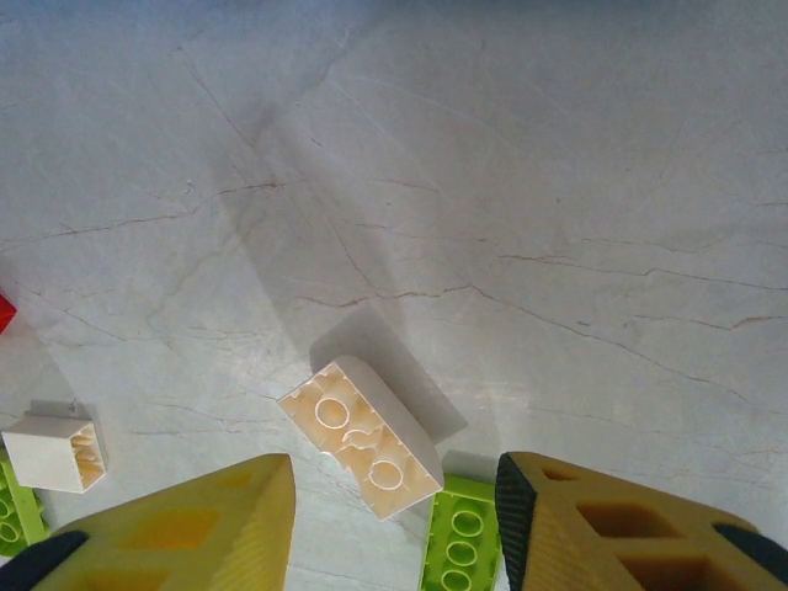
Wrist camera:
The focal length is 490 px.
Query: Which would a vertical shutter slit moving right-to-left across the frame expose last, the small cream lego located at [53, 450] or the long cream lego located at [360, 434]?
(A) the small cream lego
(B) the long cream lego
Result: A
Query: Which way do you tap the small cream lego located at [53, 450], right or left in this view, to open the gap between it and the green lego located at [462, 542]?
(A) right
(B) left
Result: B
